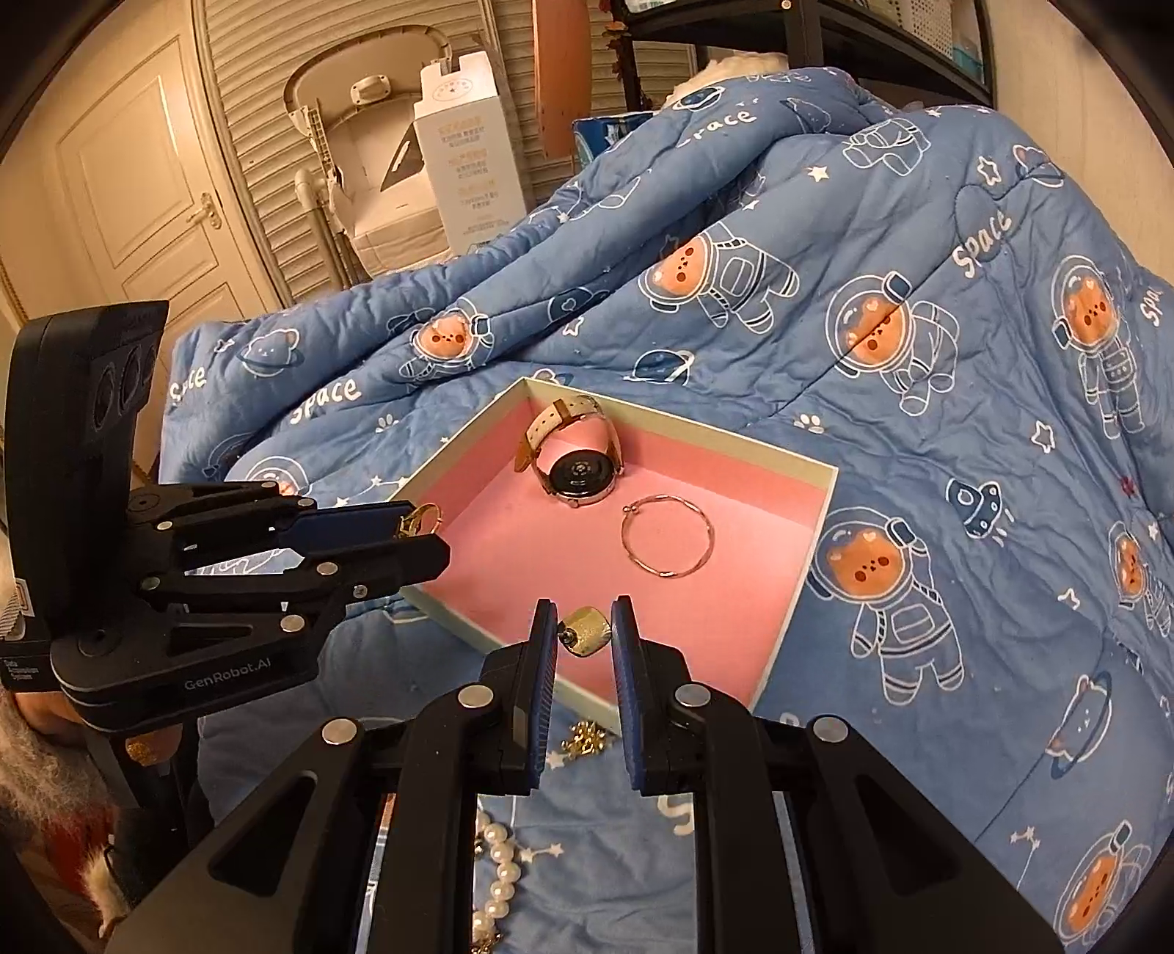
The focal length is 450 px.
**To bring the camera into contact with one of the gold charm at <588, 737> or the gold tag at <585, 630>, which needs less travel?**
The gold tag

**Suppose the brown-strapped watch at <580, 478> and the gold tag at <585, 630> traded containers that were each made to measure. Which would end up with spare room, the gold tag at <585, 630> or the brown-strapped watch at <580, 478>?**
The gold tag

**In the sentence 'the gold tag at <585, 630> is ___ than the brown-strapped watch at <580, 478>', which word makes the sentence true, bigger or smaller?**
Smaller

